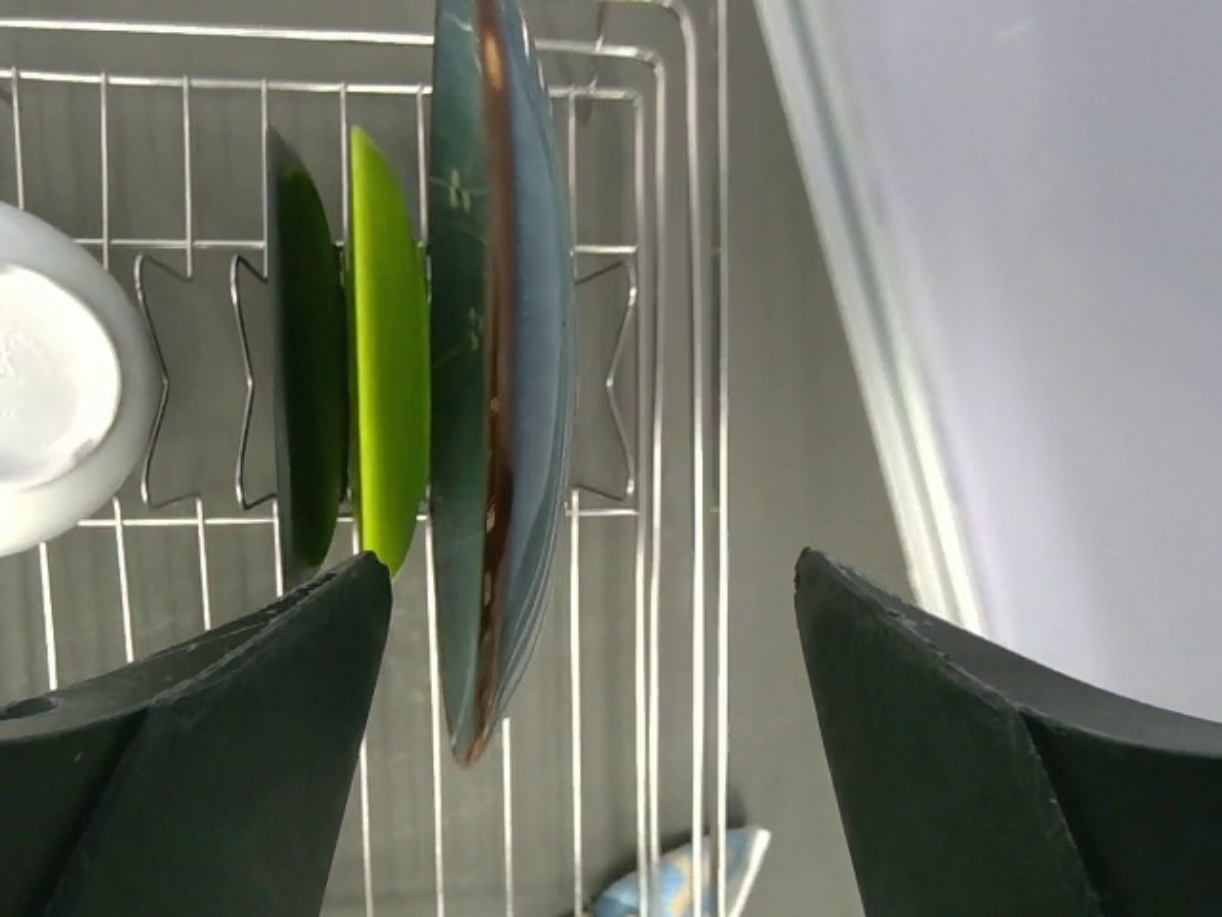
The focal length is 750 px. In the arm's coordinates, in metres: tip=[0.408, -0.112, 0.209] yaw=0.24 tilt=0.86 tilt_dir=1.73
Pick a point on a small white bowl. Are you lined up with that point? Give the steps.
Small white bowl: at (79, 362)
Going straight down, the gripper lands at: (560, 505)
Gap right in the picture ≈ -0.135 m
Gap up in the picture ≈ 0.046 m
Picture right, in the arm's axes = (cos(yaw), sin(yaw)) = (cos(0.24), sin(0.24)) = (0.971, 0.238)
Picture up, in the arm's axes = (-sin(yaw), cos(yaw)) = (-0.238, 0.971)
Move = gap right × picture right + gap up × picture up = -0.135 × (0.971, 0.238) + 0.046 × (-0.238, 0.971) = (-0.142, 0.013) m
Target = tip + move = (0.408, -0.112) + (-0.142, 0.013) = (0.266, -0.099) m
Length of the move = √((-0.142)² + 0.013²) = 0.143 m
Lined up (within 0.02 m)? 0.143 ≥ 0.02, so no
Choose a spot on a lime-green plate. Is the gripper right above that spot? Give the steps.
Lime-green plate: at (388, 295)
Going straight down, the gripper lands at: (560, 505)
Gap right in the picture ≈ -0.048 m
Gap up in the picture ≈ 0.061 m
Picture right, in the arm's axes = (cos(yaw), sin(yaw)) = (cos(0.24), sin(0.24)) = (0.971, 0.238)
Picture up, in the arm's axes = (-sin(yaw), cos(yaw)) = (-0.238, 0.971)
Move = gap right × picture right + gap up × picture up = -0.048 × (0.971, 0.238) + 0.061 × (-0.238, 0.971) = (-0.061, 0.048) m
Target = tip + move = (0.408, -0.112) + (-0.061, 0.048) = (0.347, -0.064) m
Length of the move = √((-0.061)² + 0.048²) = 0.078 m
Lined up (within 0.02 m)? 0.078 ≥ 0.02, so no
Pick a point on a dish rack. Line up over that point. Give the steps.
Dish rack: at (134, 125)
Going straight down, the gripper lands at: (560, 505)
Gap right in the picture ≈ -0.177 m
Gap up in the picture ≈ 0.157 m
Picture right, in the arm's axes = (cos(yaw), sin(yaw)) = (cos(0.24), sin(0.24)) = (0.971, 0.238)
Picture up, in the arm's axes = (-sin(yaw), cos(yaw)) = (-0.238, 0.971)
Move = gap right × picture right + gap up × picture up = -0.177 × (0.971, 0.238) + 0.157 × (-0.238, 0.971) = (-0.209, 0.110) m
Target = tip + move = (0.408, -0.112) + (-0.209, 0.110) = (0.199, -0.002) m
Length of the move = √((-0.209)² + 0.110²) = 0.236 m
Lined up before moving (within 0.02 m)? 0.236 ≥ 0.02, so no
